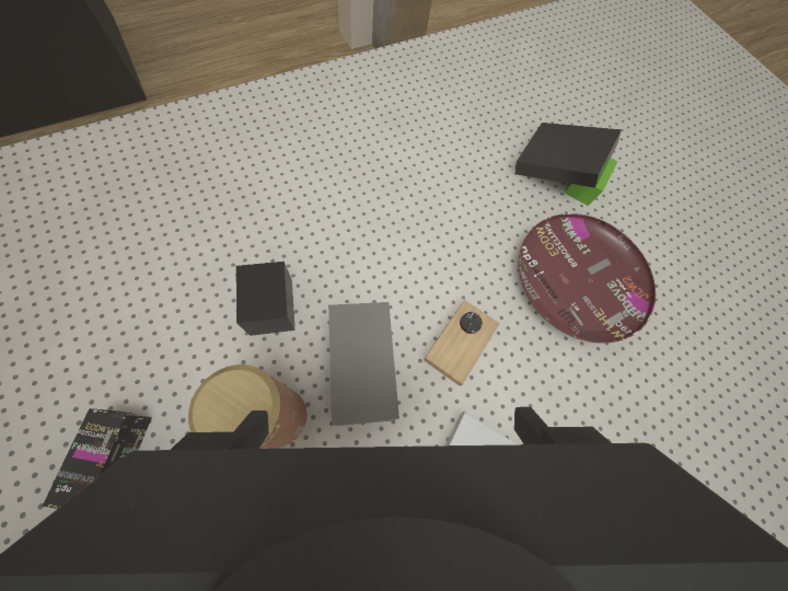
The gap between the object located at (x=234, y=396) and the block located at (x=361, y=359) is 0.026 m.
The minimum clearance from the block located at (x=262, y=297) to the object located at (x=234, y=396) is 0.056 m.
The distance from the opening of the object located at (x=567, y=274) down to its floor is 0.012 m.
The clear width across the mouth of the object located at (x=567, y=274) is 0.159 m.
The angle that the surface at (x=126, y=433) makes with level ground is 90 deg.
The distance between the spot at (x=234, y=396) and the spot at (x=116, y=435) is 0.150 m.
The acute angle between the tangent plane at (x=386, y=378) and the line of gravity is 90 deg.
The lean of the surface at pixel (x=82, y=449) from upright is 90 deg.
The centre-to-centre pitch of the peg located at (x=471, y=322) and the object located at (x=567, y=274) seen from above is 0.156 m.
